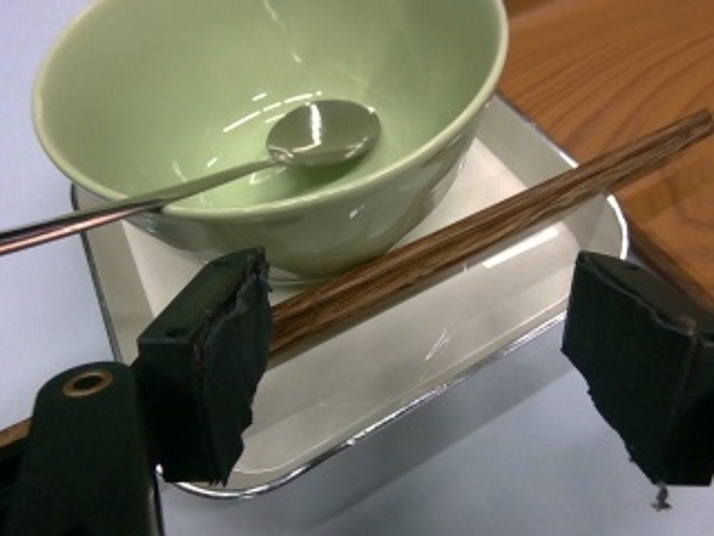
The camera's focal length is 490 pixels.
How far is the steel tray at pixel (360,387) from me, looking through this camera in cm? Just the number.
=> 14.1
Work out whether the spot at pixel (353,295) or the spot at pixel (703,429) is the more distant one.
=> spot at pixel (353,295)
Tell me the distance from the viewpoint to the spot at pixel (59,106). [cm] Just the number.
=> 12.8
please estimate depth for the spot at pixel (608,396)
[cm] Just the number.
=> 8.3
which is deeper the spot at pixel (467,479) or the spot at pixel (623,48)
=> spot at pixel (623,48)
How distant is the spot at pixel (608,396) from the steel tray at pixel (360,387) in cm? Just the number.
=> 7.3
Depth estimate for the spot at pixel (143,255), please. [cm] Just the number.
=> 17.6
